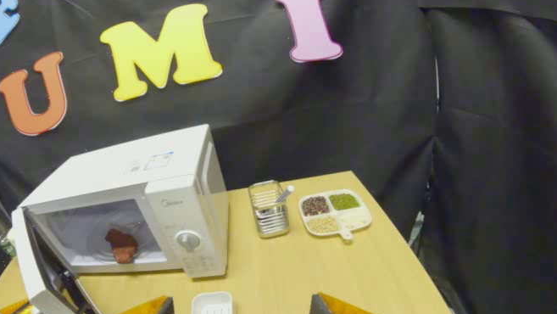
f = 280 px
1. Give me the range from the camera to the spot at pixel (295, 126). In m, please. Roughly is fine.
0.89 meters
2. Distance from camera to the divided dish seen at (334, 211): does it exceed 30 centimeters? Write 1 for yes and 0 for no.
1
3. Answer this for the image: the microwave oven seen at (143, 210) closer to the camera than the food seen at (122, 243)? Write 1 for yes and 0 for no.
1
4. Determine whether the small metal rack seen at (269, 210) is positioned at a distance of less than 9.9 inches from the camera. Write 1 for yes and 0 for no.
0
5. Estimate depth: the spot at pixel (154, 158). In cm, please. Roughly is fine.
49 centimeters
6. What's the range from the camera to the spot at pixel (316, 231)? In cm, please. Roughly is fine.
59 centimeters
